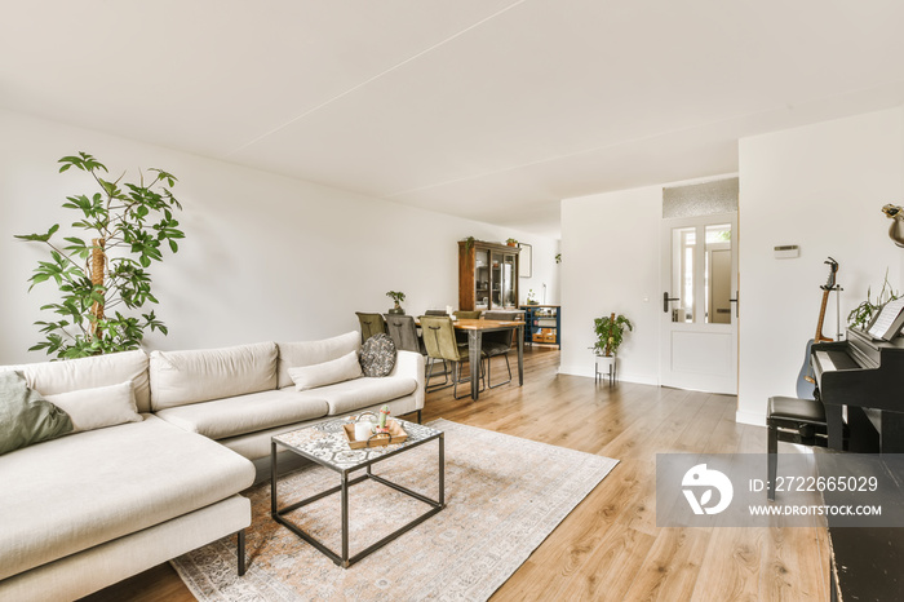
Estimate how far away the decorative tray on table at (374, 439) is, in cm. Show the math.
Opposite edges: (346, 436), (405, 431)
True size ≈ 31.0 cm
Size in pixels = √((405 − 346)² + (436 − 431)²) = 59 px
Focal length ≈ 390 px
Distance = focal length × true size / size in pixels = 390 × 31.0 / 59 = 204.9 cm
